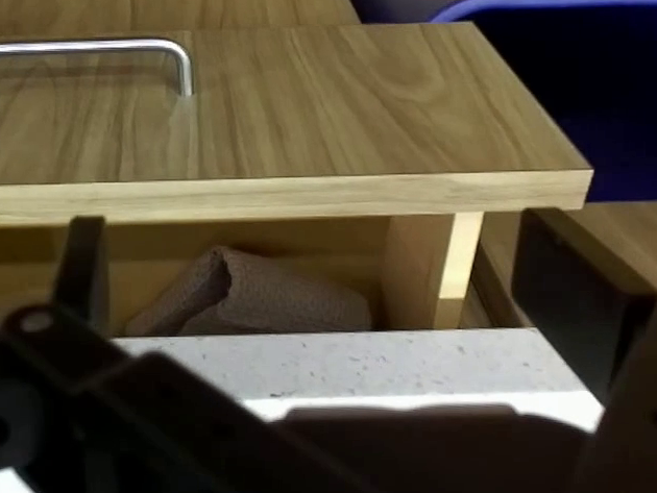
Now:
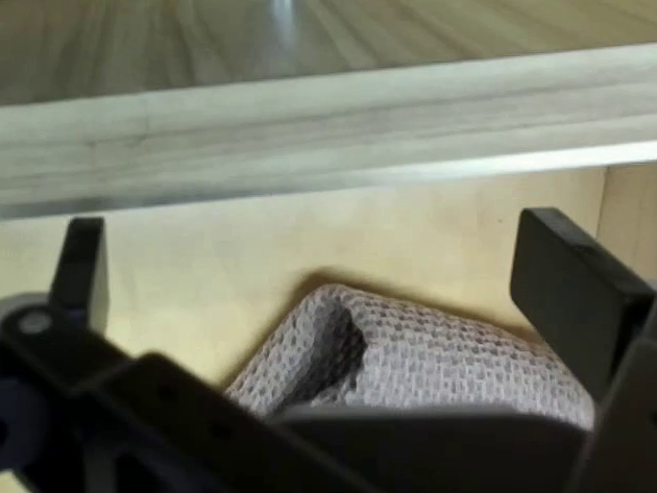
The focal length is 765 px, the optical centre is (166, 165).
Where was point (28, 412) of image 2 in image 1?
on the gripper
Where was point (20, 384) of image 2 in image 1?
on the gripper
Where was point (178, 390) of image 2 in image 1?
on the gripper
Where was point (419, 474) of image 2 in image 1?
on the gripper
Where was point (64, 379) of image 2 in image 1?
on the gripper
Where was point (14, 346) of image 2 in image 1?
on the gripper
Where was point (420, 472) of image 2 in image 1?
on the gripper
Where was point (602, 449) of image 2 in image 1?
on the gripper
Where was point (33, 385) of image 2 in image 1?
on the gripper
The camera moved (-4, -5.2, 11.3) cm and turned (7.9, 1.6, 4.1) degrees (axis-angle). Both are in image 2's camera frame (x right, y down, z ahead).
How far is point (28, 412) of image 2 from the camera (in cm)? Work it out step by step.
In image 1: it moves with the camera, so can't triangulate
Estimated depth ≈ 11.5 cm
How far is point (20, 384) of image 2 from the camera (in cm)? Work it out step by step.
In image 1: it moves with the camera, so can't triangulate
Estimated depth ≈ 11.1 cm
